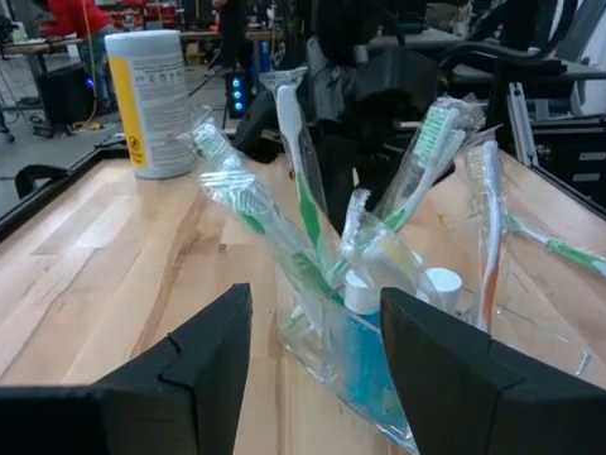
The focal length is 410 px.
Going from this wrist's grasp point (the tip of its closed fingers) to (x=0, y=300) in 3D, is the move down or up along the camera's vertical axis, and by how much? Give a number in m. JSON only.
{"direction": "down", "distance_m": 0.040}

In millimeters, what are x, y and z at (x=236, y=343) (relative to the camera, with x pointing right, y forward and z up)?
(-14, 84, -24)

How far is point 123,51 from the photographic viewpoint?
482 mm

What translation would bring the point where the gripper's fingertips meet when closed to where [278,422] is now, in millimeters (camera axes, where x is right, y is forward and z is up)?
(-17, 116, -89)

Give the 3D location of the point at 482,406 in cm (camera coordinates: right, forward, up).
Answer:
(2.7, 6.3, -2.7)

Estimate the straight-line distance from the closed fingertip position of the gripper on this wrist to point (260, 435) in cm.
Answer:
14.8

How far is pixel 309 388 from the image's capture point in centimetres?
24.4

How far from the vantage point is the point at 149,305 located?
313 mm

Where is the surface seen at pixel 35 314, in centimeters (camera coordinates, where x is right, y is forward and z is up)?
(-20.9, 30.5, -6.8)

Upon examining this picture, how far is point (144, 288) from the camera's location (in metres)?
0.33

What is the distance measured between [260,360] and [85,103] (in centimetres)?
372.1

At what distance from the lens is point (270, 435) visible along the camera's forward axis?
221 mm

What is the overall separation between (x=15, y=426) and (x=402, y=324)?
74 mm

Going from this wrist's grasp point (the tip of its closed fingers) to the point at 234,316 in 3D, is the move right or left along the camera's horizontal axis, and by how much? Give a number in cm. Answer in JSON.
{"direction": "left", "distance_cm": 1.8}

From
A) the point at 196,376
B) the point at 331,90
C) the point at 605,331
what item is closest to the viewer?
the point at 196,376

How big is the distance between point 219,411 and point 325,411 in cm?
17.6

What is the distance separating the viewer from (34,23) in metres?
3.15

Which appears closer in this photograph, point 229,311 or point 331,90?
point 229,311

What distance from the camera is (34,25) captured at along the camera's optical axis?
315.7 centimetres

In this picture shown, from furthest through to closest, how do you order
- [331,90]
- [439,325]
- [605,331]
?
1. [605,331]
2. [331,90]
3. [439,325]

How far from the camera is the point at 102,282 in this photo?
33.3 cm

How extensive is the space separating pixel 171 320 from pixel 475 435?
273mm

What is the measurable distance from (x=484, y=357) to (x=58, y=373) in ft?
0.92

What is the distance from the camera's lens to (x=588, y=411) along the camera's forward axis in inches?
1.77

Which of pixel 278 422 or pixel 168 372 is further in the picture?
pixel 278 422

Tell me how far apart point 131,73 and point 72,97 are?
130.91 inches

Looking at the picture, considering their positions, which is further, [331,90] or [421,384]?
[331,90]
